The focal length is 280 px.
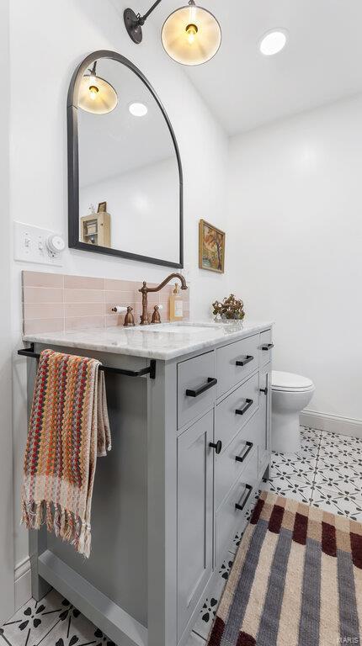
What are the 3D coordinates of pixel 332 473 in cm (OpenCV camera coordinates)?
(95, 93, 177)

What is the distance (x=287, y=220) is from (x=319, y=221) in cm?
25

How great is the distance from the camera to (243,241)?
2660mm

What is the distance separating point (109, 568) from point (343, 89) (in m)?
3.12

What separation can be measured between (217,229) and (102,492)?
2.11 m

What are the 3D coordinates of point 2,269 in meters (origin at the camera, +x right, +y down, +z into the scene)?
(-0.57, -0.17, 0.92)

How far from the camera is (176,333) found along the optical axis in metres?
1.08

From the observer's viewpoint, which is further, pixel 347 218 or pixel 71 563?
pixel 347 218

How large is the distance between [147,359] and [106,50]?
4.71 feet

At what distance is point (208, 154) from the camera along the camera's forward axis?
2262mm

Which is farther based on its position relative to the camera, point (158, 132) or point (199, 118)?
point (199, 118)

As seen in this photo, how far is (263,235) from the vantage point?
8.41 feet

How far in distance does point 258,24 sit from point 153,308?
173 cm

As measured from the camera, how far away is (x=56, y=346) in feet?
2.91

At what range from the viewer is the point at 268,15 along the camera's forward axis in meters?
1.57

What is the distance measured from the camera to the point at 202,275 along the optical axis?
223cm

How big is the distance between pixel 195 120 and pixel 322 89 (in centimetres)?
98

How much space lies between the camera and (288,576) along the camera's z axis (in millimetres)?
1090

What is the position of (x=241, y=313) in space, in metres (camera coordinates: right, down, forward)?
(0.44, -0.07, 2.06)

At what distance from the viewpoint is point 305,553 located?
1197 millimetres

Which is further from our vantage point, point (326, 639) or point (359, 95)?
point (359, 95)

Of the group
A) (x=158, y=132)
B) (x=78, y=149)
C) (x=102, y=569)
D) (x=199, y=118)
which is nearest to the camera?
(x=102, y=569)

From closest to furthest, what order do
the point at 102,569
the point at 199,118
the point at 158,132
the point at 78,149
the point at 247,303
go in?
the point at 102,569 → the point at 78,149 → the point at 158,132 → the point at 199,118 → the point at 247,303
